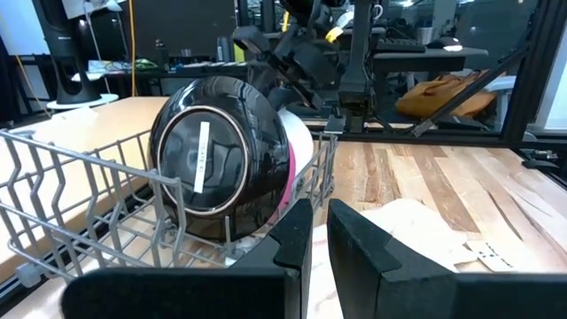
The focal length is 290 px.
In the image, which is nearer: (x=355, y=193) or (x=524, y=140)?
(x=355, y=193)

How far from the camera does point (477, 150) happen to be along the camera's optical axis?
0.722m

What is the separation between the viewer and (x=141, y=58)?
2940 mm

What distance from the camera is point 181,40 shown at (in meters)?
2.886

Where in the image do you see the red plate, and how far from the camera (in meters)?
(222, 168), 0.292 meters

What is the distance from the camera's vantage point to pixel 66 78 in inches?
80.41

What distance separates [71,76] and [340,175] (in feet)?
7.677

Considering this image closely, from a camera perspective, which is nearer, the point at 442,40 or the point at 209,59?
the point at 442,40

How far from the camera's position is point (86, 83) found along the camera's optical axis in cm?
212.1

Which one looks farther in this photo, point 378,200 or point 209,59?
point 209,59

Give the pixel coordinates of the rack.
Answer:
(89, 195)

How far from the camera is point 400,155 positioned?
0.702 meters

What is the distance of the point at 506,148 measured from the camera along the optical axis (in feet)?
2.386

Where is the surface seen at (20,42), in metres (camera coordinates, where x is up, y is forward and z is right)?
(1.654, 3.950, -3.683)

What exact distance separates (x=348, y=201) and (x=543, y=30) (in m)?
0.582

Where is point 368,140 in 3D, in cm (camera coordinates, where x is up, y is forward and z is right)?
(6.0, 79.9, 23.1)

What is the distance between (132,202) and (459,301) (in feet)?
1.820

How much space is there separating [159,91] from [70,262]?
2.799 meters

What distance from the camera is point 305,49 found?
1.337 ft
